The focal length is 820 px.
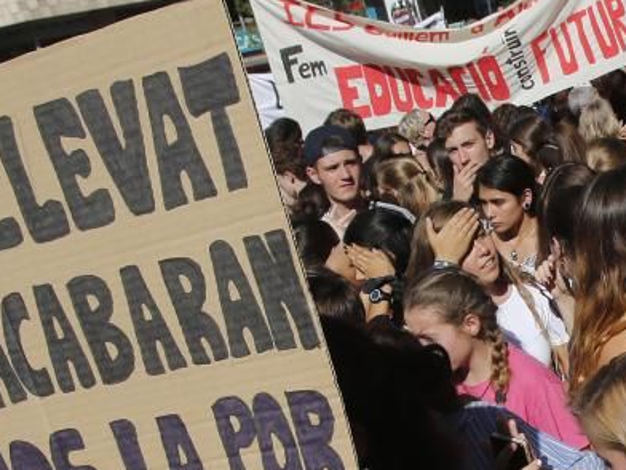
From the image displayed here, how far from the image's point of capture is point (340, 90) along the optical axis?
22.9 ft

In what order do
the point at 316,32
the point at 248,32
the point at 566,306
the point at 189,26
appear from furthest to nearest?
the point at 248,32
the point at 316,32
the point at 566,306
the point at 189,26

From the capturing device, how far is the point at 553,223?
403 cm

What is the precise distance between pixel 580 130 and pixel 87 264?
18.7ft

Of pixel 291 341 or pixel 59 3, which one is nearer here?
pixel 291 341

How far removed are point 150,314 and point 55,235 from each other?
8.1 inches

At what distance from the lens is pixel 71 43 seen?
136 cm

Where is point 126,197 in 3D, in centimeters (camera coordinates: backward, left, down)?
(-141, 29, -6)

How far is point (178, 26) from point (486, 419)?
1524 millimetres

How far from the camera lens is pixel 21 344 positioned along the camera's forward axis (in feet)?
4.92

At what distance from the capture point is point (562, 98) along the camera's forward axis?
999cm

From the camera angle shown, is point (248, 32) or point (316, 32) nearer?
point (316, 32)

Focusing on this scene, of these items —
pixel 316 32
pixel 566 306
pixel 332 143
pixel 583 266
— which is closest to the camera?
pixel 583 266

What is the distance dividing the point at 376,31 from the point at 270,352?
18.6 ft

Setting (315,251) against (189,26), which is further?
(315,251)

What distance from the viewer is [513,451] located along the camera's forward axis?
2.19m

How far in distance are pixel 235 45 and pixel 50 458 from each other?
800 mm

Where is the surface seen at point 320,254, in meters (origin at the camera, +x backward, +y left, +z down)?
(-4.51, -0.05, 0.12)

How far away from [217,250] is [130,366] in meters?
0.28

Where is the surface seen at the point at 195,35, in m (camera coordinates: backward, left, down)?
(-1.33, 0.17, -0.30)

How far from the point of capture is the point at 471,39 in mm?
6487

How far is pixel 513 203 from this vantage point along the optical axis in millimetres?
4425

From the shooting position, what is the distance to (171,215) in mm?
1378
